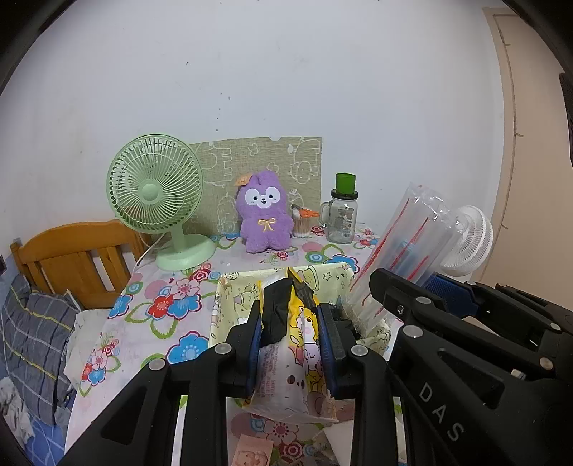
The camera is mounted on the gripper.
Operator: is the camera less than 3 cm away from the yellow snack packet at (290, 344)
True or false?
Robot: False
Operator: What's the z-distance of pixel (331, 398) from the camera, in cm?
Robot: 7.7 cm
Operator: I need to know which of pixel (293, 79) and pixel (343, 282) is farther from the camera.
Robot: Pixel (293, 79)
Operator: Give me the direct distance from pixel (331, 398) to pixel (293, 79). [cm]
Robot: 67.7 cm
Operator: Depth-wise, how much farther is pixel (252, 137) than pixel (417, 256), in cm?
Robot: 45.1 cm
Operator: How far is pixel (341, 160) from me, looking through this camera, in cm?
Robot: 62.8 cm
